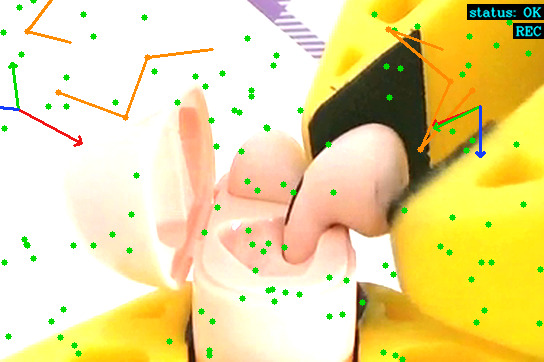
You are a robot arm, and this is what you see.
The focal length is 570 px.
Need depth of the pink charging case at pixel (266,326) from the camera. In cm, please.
~6 centimetres
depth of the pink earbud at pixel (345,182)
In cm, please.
~7 centimetres
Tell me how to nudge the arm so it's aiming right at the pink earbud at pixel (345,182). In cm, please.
right 1 centimetre and up 3 centimetres
